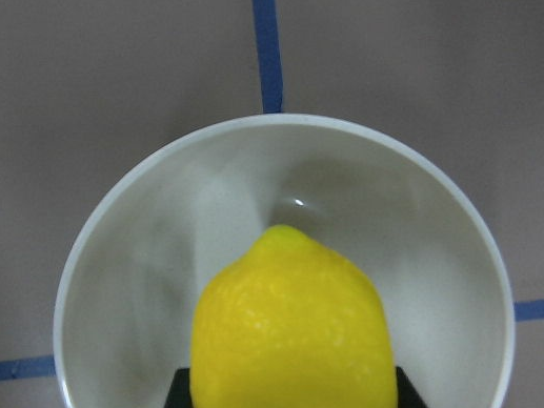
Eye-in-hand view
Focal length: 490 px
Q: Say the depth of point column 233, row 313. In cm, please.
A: 13.3 cm
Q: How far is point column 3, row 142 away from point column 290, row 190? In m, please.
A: 0.131 m
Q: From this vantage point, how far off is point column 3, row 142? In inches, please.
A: 8.5 in
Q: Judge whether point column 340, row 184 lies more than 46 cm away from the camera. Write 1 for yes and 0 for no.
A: 0
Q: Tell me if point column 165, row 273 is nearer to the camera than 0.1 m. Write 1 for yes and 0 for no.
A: 0
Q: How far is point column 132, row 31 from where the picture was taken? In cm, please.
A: 21.2 cm
